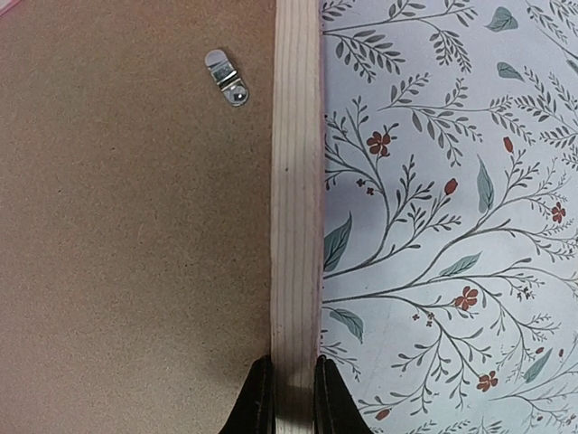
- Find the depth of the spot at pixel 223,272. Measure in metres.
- ~0.140 m
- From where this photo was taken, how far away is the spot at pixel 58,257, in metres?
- ~0.141 m
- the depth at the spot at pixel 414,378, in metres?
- ~0.166 m
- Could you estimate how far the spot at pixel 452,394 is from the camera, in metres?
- ~0.166 m
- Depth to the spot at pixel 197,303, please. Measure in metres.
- ~0.142 m
